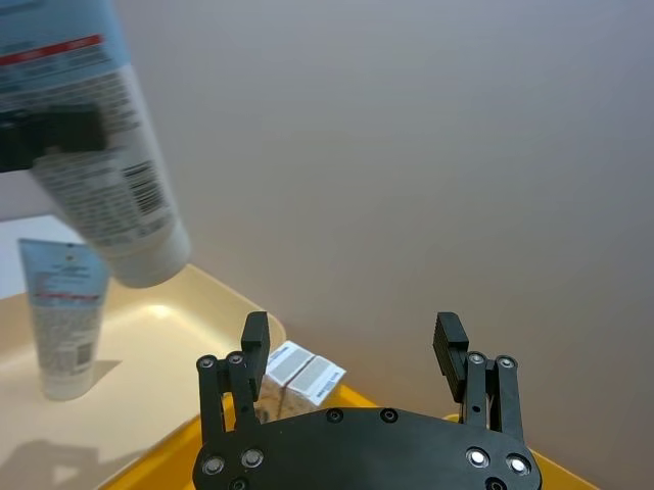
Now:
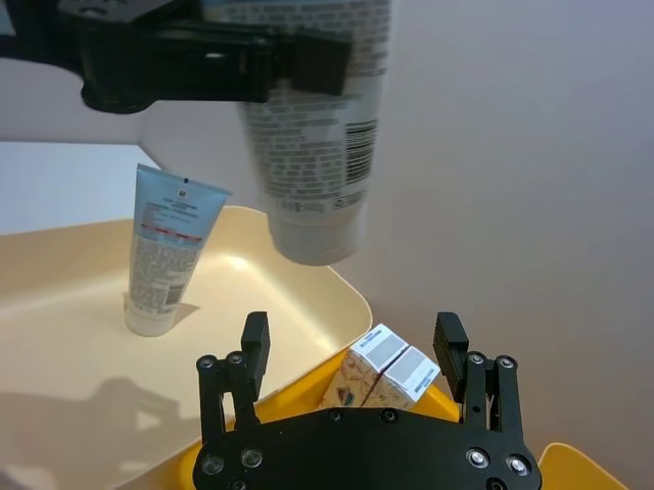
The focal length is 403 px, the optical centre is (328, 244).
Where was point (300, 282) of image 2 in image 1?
[221, 317]
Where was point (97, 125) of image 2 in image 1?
[3, 202]
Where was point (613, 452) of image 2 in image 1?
hidden
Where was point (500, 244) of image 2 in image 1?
[373, 248]
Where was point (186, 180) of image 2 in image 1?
[70, 244]
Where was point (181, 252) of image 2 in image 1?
[81, 312]
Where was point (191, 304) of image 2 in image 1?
[110, 360]
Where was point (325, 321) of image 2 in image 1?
hidden
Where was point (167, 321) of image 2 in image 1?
[84, 380]
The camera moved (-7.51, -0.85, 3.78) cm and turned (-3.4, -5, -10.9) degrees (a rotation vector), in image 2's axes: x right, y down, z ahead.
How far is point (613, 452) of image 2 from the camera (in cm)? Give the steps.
In image 1: hidden, so can't triangulate
Depth ≈ 33.3 cm
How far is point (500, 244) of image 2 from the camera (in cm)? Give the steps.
In image 1: (373, 248)
Lens distortion: small
Corrected for the turn = (373, 248) rotated by (3.4, 5, 10.9) degrees = (410, 236)
Parallax in x = 410 − 500 = -90 px
Pixels from centre = 410 − 328 = 82 px
Depth = (focal length × move right − pixels from centre × move ahead) ÷ parallax = (403 × (-7.51) − 82 × 3.78) ÷ (-90) = (-3026.53 − 309.96) ÷ (-90) = -3336.49 ÷ (-90) = 37.1 cm
